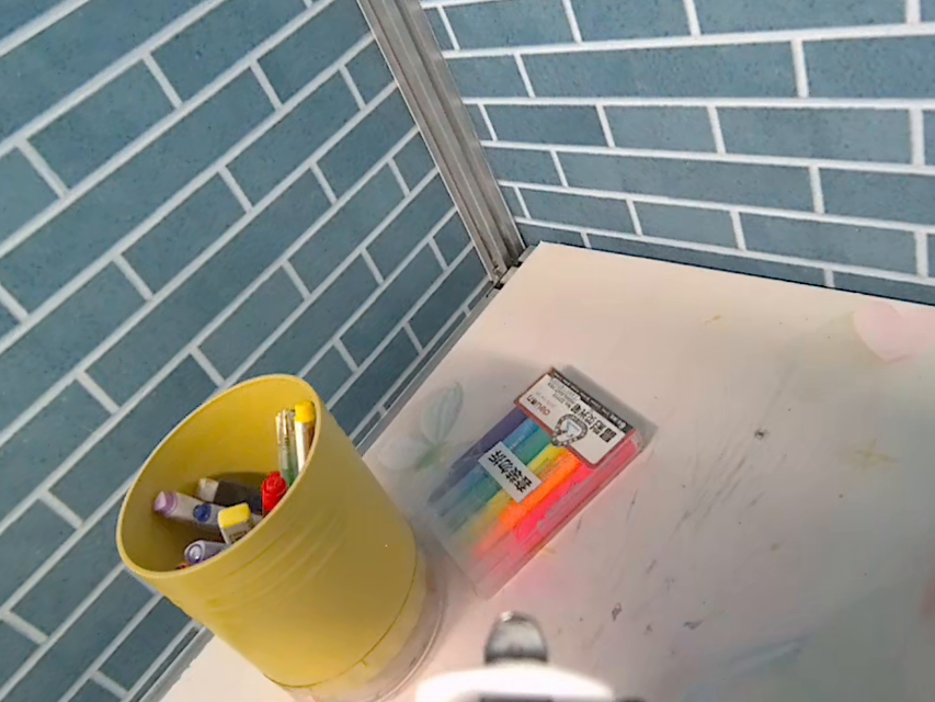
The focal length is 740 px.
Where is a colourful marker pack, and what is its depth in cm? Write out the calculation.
Position in the image: (549, 456)
Opposite edges: (450, 552), (604, 399)
Size in pixels = √((604 - 450)² + (552 - 399)²) = 217 px
Physical size ≈ 14.2 cm
Distance from the camera = focal length · physical size / size in pixels = 740 · 14.2 / 217 = 48.4 cm
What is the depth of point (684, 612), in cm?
40.2
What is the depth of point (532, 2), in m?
0.531
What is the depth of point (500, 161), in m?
0.688
